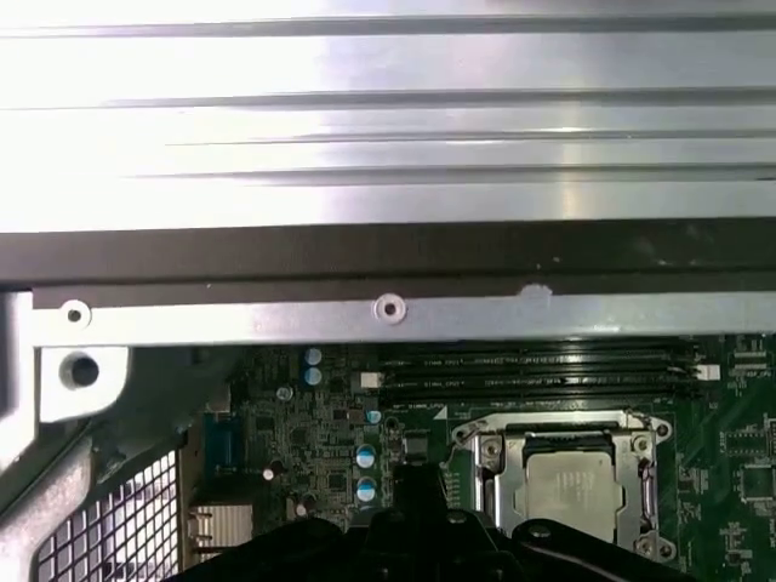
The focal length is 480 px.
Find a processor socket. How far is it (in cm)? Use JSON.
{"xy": [580, 469], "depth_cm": 21.4}
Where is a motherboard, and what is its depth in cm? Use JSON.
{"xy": [637, 443], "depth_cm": 21.6}
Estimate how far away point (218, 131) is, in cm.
24.9
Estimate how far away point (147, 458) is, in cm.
16.2
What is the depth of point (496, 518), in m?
0.21
